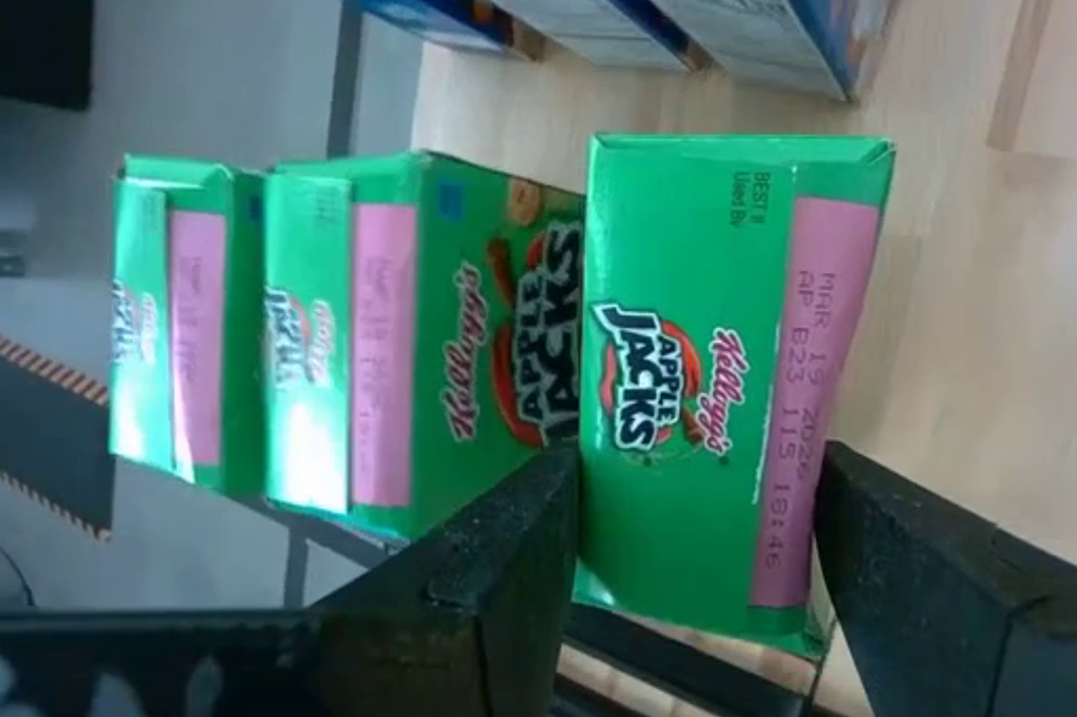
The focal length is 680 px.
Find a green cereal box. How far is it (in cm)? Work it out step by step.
Location: (188, 396)
Opposite edges: (187, 160), (187, 480)
Span in pixels = 480 - 160 = 320 px
Real span: about 7.0 cm
Distance from the camera = focal length * real span / span in pixels = 680 * 7.0 / 320 = 14.9 cm
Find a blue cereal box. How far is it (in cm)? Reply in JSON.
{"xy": [785, 22], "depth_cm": 13.7}
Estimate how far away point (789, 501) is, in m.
0.091
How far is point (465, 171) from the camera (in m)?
0.129
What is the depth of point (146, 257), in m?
0.144
